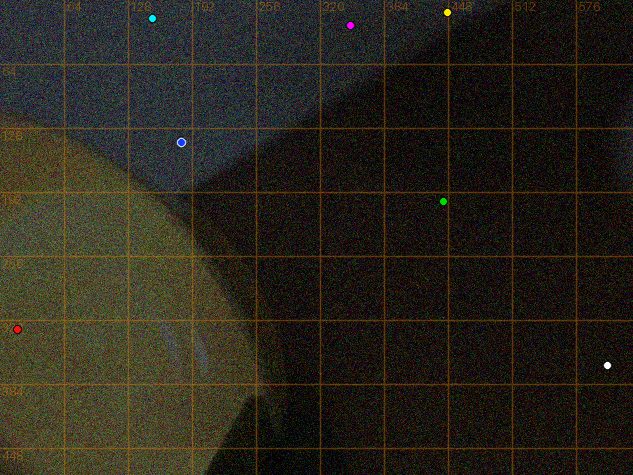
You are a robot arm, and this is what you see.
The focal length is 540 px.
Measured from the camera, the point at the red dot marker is 0.141 meters away.
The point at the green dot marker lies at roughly 0.406 meters from the camera.
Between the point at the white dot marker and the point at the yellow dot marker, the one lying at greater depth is the point at the yellow dot marker.
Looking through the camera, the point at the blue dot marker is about 0.475 meters away.
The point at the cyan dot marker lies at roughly 0.371 meters from the camera.
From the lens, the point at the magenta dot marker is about 0.414 meters away.
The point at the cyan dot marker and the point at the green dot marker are 0.249 meters apart.
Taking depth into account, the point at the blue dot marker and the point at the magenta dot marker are 0.177 meters apart.
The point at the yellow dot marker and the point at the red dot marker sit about 0.398 meters from each other.
